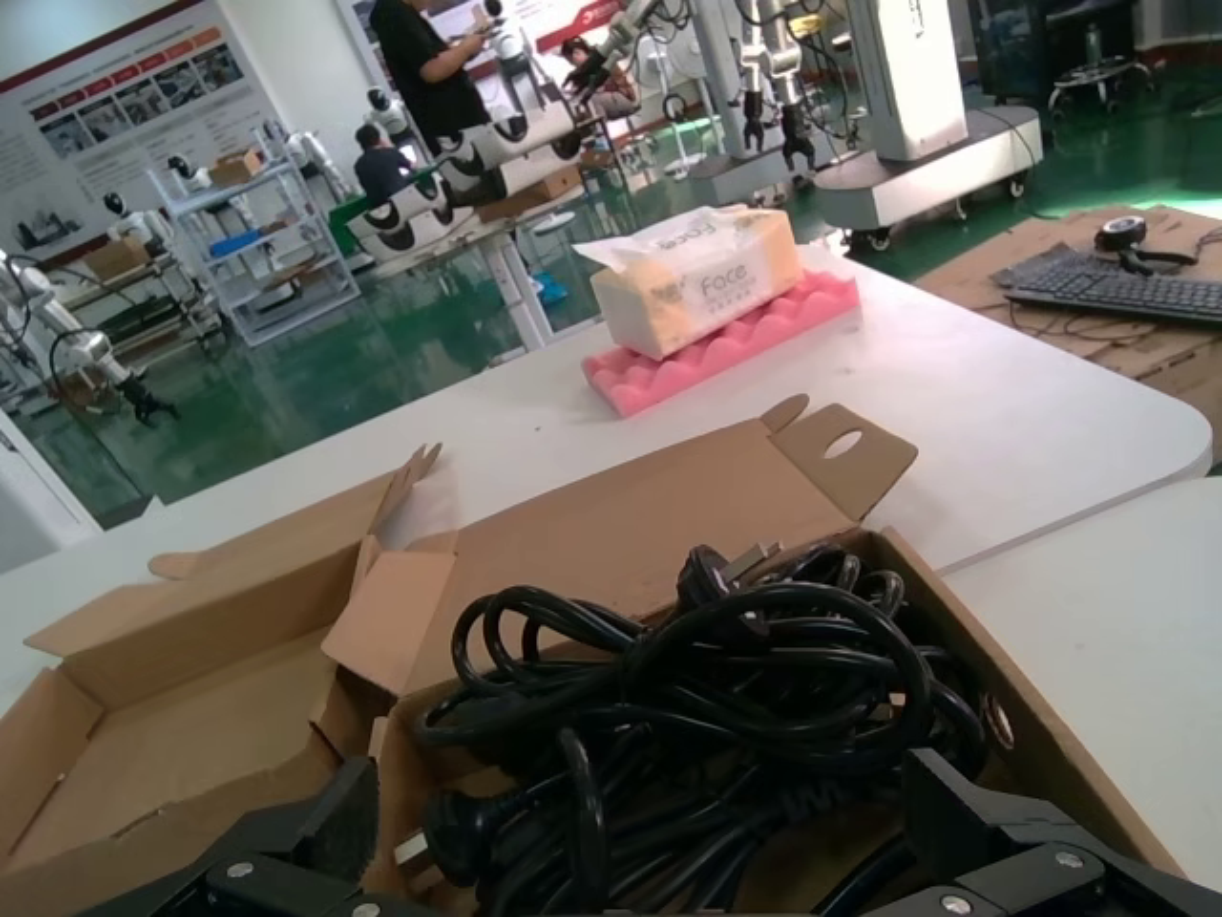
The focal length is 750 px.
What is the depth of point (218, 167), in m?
4.733
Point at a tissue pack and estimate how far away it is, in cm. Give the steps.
Position in the image: (690, 276)
Edge pixels: (602, 308), (795, 248)
Span in pixels = √((795 − 602)² + (308 − 248)²) = 202 px
Real span ≈ 16.9 cm
Distance from the camera = focal length × real span / span in pixels = 750 × 16.9 / 202 = 62.7 cm
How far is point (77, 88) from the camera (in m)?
4.893
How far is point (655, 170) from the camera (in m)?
4.720
